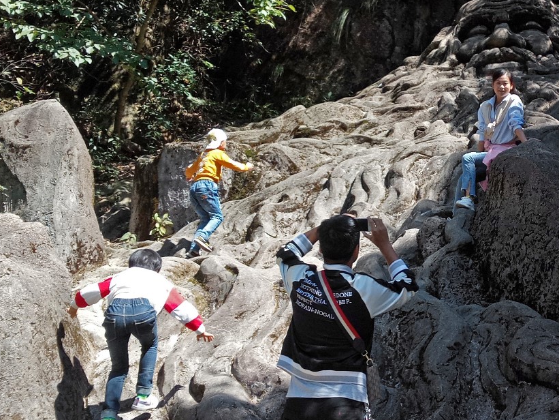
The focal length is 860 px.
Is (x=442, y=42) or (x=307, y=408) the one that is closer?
(x=307, y=408)

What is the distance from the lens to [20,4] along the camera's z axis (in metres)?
12.7

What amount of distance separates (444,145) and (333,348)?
240 inches

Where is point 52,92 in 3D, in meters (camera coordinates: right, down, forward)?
(-3.61, -1.94, 14.65)

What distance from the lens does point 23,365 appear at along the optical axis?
20.3 ft

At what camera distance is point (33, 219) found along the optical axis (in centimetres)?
978

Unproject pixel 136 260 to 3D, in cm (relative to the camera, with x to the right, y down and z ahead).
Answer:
(-101, 35, 658)

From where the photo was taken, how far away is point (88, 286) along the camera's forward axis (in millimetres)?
7152

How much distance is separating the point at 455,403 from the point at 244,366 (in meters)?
1.62

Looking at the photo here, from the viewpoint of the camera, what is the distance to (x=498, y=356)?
5.79 metres

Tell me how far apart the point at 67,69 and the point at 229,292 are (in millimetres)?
8100

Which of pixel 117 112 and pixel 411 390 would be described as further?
pixel 117 112

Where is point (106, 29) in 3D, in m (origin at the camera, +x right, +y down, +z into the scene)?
(-2.72, -2.91, 14.23)

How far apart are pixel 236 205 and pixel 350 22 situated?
6379 millimetres

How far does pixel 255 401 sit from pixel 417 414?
3.68 ft

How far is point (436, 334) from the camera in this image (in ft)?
19.9

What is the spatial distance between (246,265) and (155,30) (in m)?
7.31

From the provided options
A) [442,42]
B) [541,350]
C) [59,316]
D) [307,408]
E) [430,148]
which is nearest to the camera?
[307,408]

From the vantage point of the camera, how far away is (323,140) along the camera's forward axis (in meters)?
11.6

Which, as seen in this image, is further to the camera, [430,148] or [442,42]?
[442,42]

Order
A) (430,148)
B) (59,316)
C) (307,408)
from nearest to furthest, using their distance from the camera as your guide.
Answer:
(307,408), (59,316), (430,148)

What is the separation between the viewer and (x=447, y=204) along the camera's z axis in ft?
27.7

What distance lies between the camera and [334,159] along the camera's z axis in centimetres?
1087
